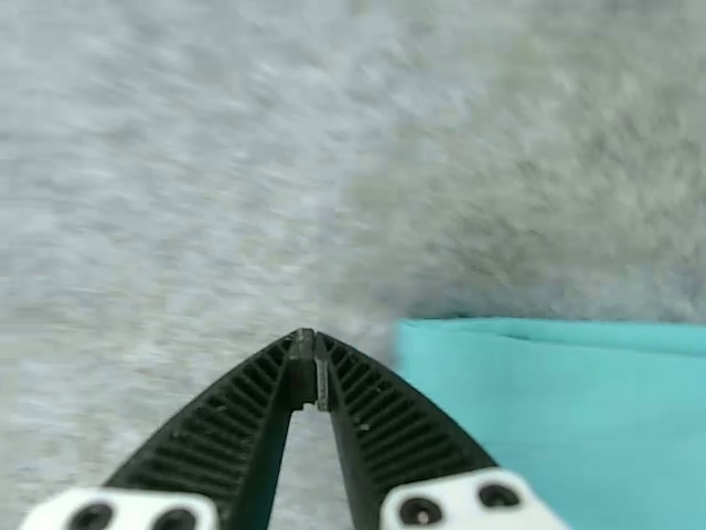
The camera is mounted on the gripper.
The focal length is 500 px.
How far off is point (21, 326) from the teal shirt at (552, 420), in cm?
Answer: About 15.5 cm apart.
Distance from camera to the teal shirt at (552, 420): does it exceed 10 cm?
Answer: yes
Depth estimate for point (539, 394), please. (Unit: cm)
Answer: Point (539, 394) sits about 14.9 cm away.
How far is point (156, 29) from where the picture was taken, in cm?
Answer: Point (156, 29) sits about 11.2 cm away.
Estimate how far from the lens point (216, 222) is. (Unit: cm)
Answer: Roughly 12.9 cm from the viewpoint.
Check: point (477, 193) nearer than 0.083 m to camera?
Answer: no
